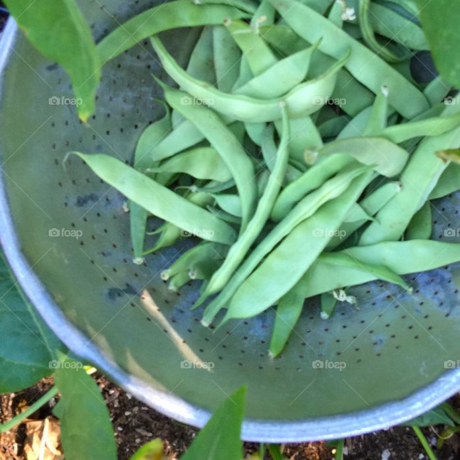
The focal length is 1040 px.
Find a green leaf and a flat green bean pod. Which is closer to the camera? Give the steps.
Green leaf: at (90, 457), depth ≈ 51.2 cm
Flat green bean pod: at (252, 105), depth ≈ 66.6 cm
Compare the depths: 51.2 < 66.6
Answer: green leaf
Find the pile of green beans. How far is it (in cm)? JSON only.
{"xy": [294, 139], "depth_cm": 68.5}
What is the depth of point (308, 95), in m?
0.66
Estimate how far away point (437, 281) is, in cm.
68.0
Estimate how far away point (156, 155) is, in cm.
69.8
